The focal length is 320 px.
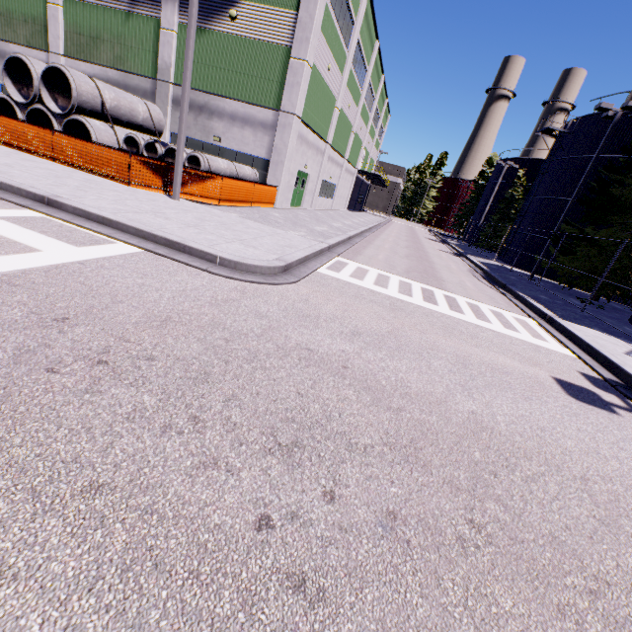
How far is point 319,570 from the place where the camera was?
185cm

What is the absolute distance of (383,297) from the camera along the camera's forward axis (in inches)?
302

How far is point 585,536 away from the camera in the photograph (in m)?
2.59

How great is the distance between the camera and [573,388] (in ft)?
18.1

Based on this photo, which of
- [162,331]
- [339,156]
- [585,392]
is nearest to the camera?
[162,331]

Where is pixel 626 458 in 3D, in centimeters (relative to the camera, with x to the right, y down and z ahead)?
(380, 175, 387)

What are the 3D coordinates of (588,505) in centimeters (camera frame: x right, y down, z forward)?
(254, 176, 295)

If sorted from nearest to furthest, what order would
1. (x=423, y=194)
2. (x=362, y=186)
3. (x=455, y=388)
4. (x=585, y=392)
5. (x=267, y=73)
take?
(x=455, y=388) < (x=585, y=392) < (x=267, y=73) < (x=362, y=186) < (x=423, y=194)

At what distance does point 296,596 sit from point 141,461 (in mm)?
1296

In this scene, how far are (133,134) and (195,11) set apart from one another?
6.90 m

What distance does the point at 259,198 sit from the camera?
1689 cm

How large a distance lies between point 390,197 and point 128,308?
80605mm

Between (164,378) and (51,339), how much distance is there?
3.95ft

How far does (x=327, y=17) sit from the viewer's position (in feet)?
57.5

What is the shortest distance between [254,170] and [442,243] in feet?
75.5

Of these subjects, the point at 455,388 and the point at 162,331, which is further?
the point at 455,388

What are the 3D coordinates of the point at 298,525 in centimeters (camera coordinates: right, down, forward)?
(-11, 136, 205)

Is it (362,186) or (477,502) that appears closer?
(477,502)

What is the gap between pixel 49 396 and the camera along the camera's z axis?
8.08 feet

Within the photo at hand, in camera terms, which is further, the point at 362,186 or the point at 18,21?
the point at 362,186

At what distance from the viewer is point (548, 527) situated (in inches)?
102

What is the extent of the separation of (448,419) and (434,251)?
2107cm

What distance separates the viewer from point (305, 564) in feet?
6.09
